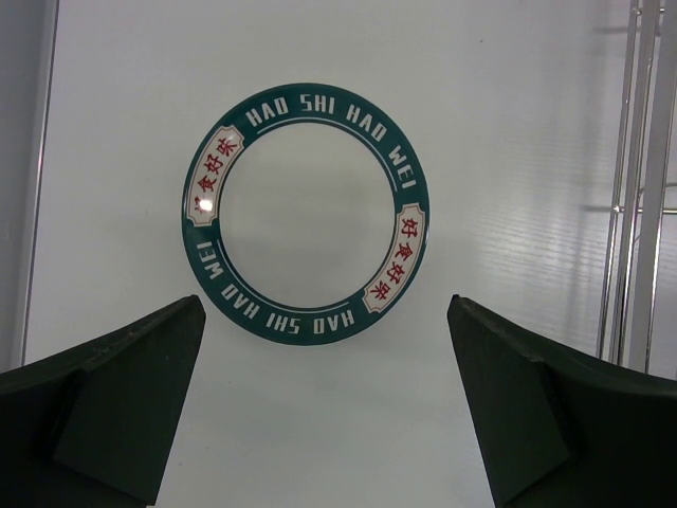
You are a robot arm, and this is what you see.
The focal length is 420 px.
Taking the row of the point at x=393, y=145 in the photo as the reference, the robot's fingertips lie below it.
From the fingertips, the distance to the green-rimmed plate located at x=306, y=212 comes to 16 centimeters.
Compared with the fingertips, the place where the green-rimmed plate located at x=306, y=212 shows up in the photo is higher.
